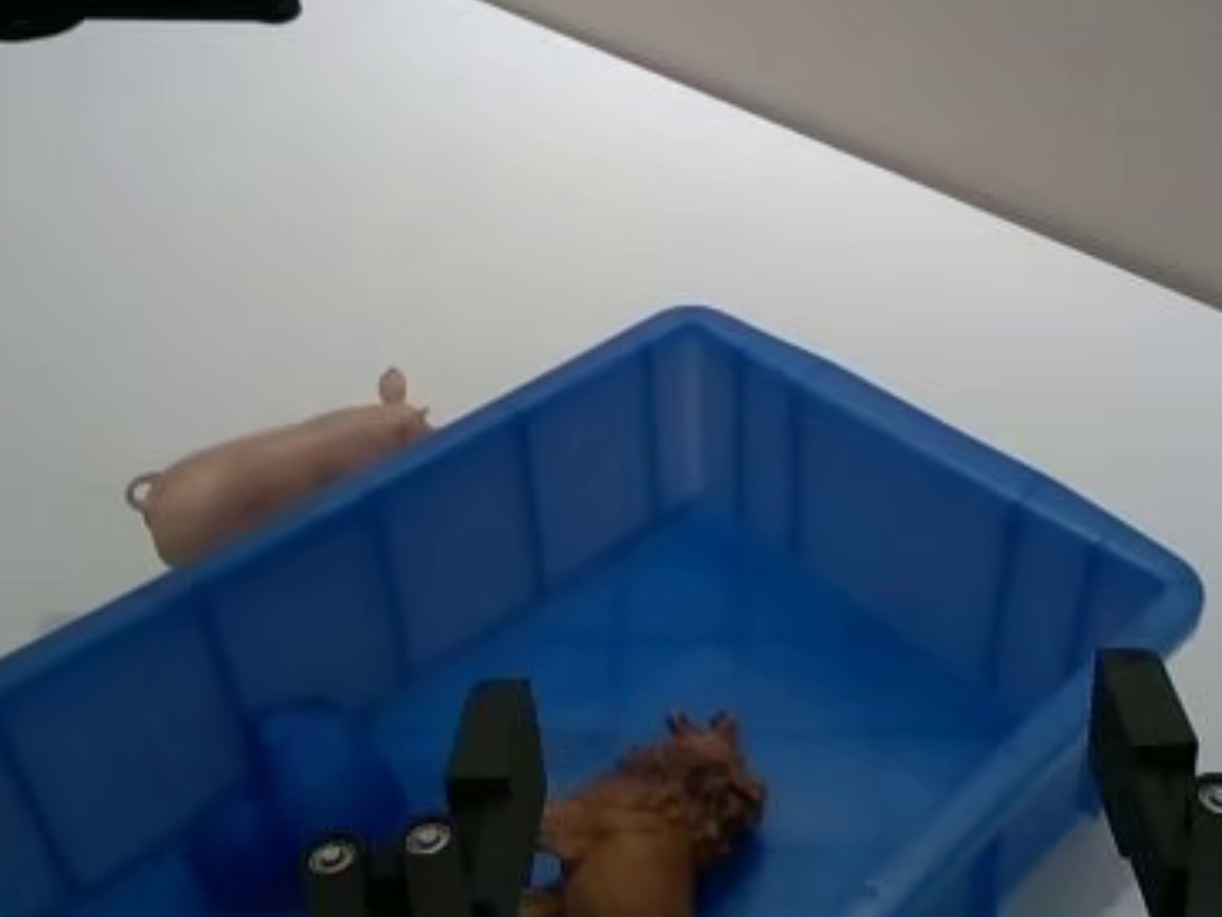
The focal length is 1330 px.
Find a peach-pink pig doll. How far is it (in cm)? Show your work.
Position in the image: (260, 475)
Endpoints: (145, 530), (406, 399)
Span in the image = √((406 - 145)² + (530 - 399)²) = 292 px
Physical span ≈ 8.2 cm
Distance from the camera = focal length · physical span / span in the image = 1330 · 8.2 / 292 = 37.3 cm
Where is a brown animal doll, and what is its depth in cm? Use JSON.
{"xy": [632, 854], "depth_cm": 29.5}
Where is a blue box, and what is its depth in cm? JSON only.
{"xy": [720, 340], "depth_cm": 39.6}
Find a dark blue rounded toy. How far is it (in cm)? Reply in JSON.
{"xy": [260, 827], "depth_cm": 30.4}
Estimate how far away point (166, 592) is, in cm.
30.2
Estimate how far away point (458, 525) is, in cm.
36.0
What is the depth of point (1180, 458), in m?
0.469
